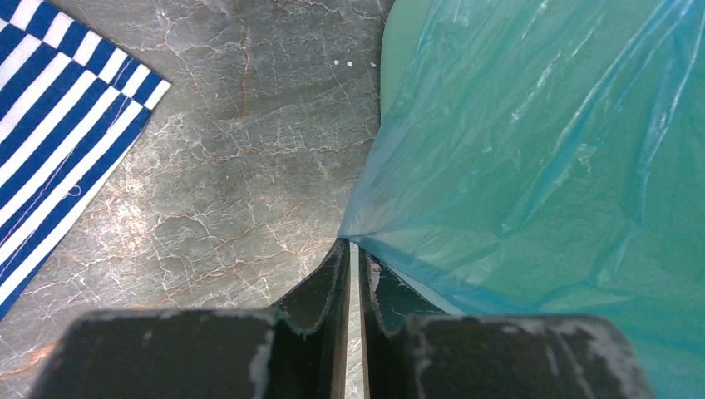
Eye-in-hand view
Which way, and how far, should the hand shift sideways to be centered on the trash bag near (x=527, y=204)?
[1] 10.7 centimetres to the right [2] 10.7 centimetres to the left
1

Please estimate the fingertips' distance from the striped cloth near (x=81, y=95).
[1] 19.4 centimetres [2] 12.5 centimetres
2

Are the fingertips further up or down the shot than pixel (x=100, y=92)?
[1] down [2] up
1

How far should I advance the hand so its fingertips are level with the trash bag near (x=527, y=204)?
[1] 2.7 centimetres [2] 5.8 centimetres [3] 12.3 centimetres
2

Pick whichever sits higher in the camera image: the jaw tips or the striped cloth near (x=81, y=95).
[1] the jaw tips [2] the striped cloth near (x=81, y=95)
2

